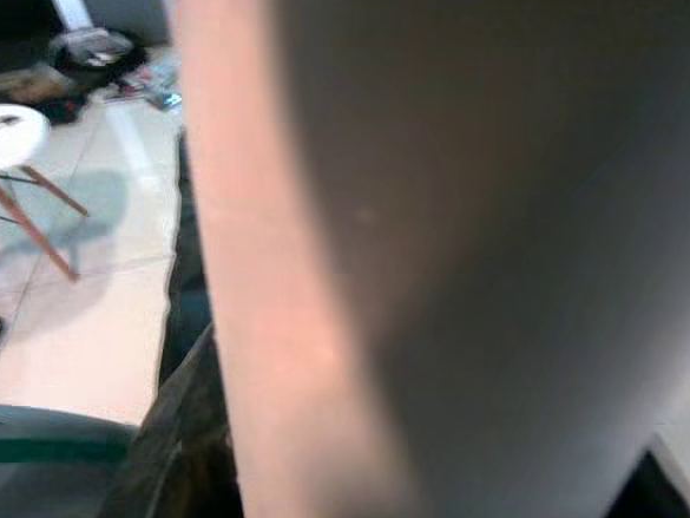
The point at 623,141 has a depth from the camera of 1.8 inches.
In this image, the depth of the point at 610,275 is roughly 2.0 inches.
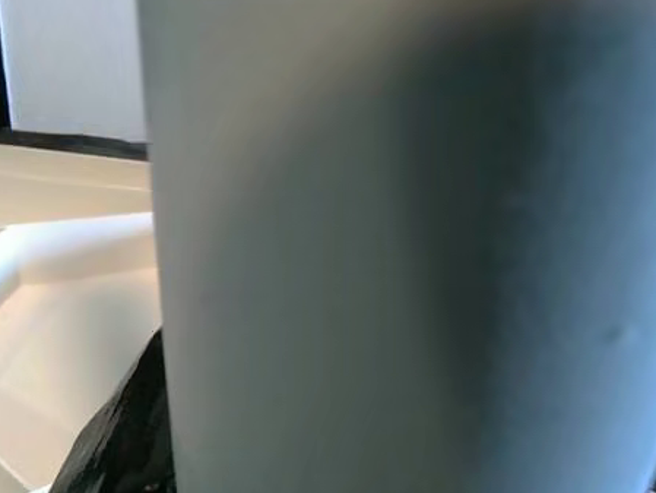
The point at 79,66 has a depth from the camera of 22.3 inches.
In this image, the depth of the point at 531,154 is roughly 1.8 inches.
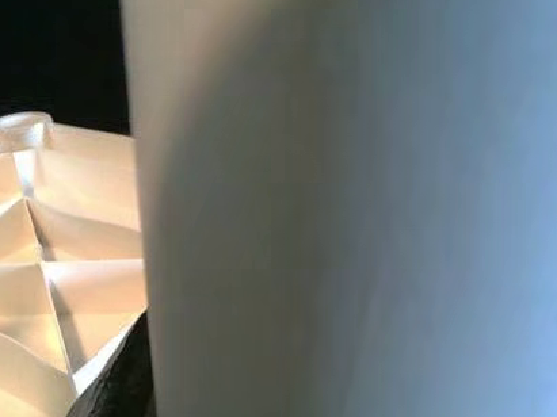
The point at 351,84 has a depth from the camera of 1.8 inches.
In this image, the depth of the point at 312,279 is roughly 2.0 inches.
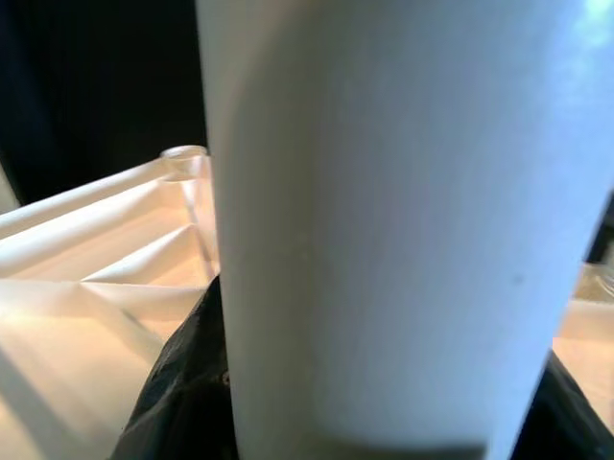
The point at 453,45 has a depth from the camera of 1.6 inches.
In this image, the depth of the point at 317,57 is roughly 1.7 inches.
